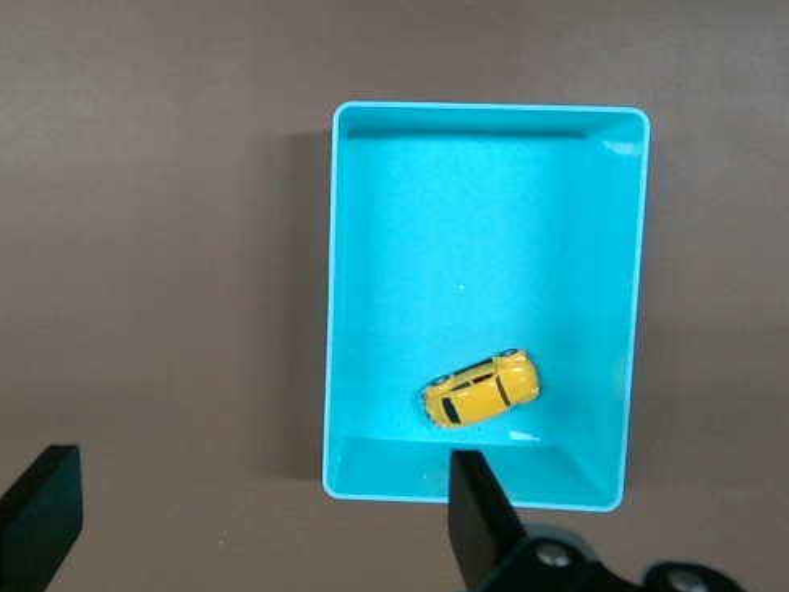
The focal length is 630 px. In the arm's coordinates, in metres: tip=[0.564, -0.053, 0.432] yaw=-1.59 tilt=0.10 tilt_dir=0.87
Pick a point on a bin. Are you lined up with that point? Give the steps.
Bin: at (488, 124)
Where the gripper would land: (328, 283)
Offset right in the picture ~ 0.140 m
Offset up in the picture ~ 0.132 m
Picture right, in the arm's axes = (cos(yaw), sin(yaw)) = (cos(-1.59), sin(-1.59)) = (-0.019, -1.000)
Picture up, in the arm's axes = (-sin(yaw), cos(yaw)) = (1.000, -0.019)
Move = offset right * picture right + offset up * picture up = 0.140 * (-0.019, -1.000) + 0.132 * (1.000, -0.019) = (0.129, -0.143) m
New position = tip + move = (0.564, -0.053) + (0.129, -0.143) = (0.693, -0.196) m
Distance to move = sqrt(0.129**2 + (-0.143)**2) = 0.193 m
Lined up (within 0.02 m)? 0.193 >= 0.02, so no
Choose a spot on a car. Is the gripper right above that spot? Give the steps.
Car: at (483, 390)
Where the gripper would land: (328, 283)
Offset right in the picture ~ 0.136 m
Offset up in the picture ~ -0.105 m
Picture right, in the arm's axes = (cos(yaw), sin(yaw)) = (cos(-1.59), sin(-1.59)) = (-0.019, -1.000)
Picture up, in the arm's axes = (-sin(yaw), cos(yaw)) = (1.000, -0.019)
Move = offset right * picture right + offset up * picture up = 0.136 * (-0.019, -1.000) + (-0.105) * (1.000, -0.019) = (-0.108, -0.134) m
New position = tip + move = (0.564, -0.053) + (-0.108, -0.134) = (0.456, -0.187) m
Distance to move = sqrt((-0.108)**2 + (-0.134)**2) = 0.172 m
Lined up (within 0.02 m)? 0.172 >= 0.02, so no
